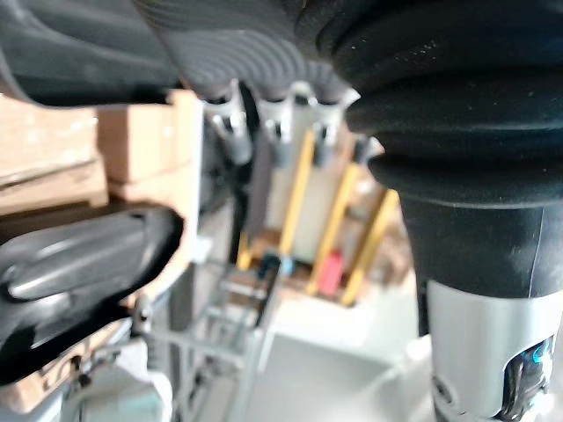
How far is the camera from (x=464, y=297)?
8.1 centimetres

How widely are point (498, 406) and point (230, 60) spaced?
14.9cm

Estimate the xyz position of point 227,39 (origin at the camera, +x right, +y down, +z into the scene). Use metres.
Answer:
(-0.019, -0.054, 0.080)

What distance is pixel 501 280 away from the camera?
0.243ft

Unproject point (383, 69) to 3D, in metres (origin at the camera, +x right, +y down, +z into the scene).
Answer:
(0.021, -0.034, 0.061)

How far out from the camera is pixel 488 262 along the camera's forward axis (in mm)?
72

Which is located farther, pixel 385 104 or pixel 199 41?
pixel 199 41

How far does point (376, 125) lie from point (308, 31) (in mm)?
29

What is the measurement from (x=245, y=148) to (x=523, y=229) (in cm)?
14.3

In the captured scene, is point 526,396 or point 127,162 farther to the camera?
point 127,162

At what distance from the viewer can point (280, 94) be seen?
0.12m

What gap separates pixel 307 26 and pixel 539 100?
52mm

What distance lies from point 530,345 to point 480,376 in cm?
2.0

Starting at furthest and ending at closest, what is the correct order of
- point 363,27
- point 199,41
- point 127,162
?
point 127,162
point 199,41
point 363,27

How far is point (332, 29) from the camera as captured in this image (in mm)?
63

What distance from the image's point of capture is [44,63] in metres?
0.19

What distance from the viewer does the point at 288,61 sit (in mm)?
88

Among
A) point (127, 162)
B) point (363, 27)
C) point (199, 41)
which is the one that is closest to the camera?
point (363, 27)

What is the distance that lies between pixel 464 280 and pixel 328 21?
0.08 m

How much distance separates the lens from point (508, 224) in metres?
0.07

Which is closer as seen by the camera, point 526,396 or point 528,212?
point 528,212

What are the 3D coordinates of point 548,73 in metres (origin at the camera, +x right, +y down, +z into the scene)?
(0.046, -0.026, 0.047)

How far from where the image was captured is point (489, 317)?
8.0 cm
